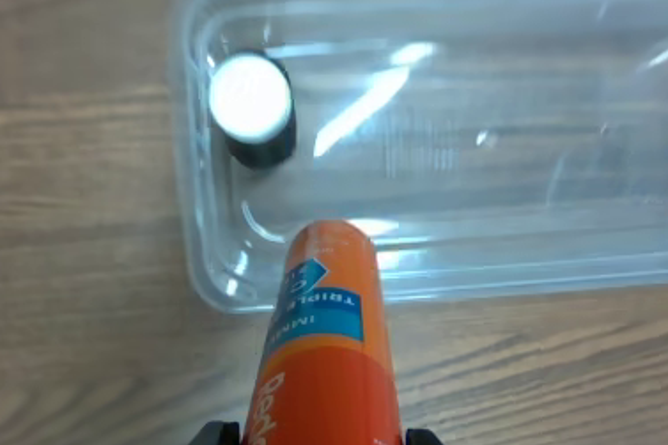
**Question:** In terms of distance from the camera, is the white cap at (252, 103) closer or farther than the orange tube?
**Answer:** Farther.

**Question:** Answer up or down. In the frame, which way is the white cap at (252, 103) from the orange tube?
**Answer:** Up.

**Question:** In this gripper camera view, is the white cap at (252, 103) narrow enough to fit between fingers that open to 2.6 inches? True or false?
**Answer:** True.

